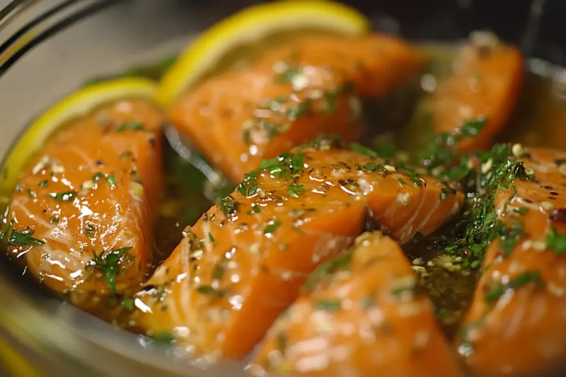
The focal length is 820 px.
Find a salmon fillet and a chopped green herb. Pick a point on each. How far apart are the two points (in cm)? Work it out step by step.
Salmon fillet: pixel (281, 243), depth ~ 22.9 cm
Chopped green herb: pixel (513, 285), depth ~ 21.7 cm
Offset in the image plane ~ 6.2 cm
Depth offset = 22.9 - 21.7 = 1.2 cm
Straight-line distance = sqrt(offset in the image plane**2 + depth offset**2) = sqrt(6.2**2 + 1.2**2) = 6.3 cm
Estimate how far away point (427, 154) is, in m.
0.298
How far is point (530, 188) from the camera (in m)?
0.245
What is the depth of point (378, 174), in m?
0.251
